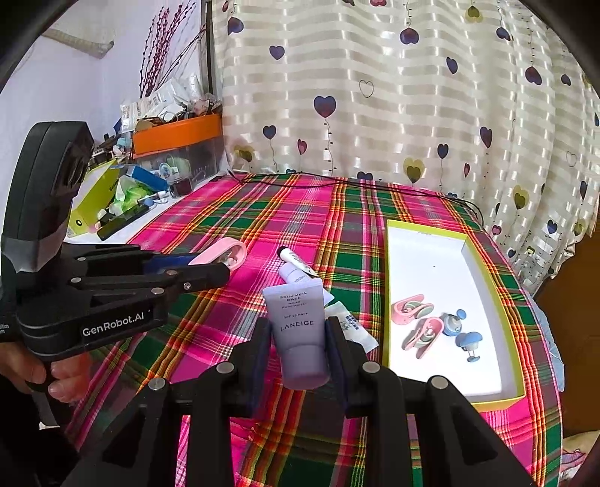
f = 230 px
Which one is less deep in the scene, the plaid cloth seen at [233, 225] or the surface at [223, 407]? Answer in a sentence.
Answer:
It looks like the surface at [223, 407] is nearer.
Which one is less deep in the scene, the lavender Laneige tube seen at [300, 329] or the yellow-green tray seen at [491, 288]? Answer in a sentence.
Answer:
It looks like the lavender Laneige tube is nearer.
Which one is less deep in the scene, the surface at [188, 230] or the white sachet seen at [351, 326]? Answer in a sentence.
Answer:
It looks like the white sachet seen at [351, 326] is nearer.
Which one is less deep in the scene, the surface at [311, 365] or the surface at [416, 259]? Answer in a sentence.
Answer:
It looks like the surface at [311, 365] is nearer.
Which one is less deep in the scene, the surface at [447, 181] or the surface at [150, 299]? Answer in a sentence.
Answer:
It looks like the surface at [150, 299] is nearer.
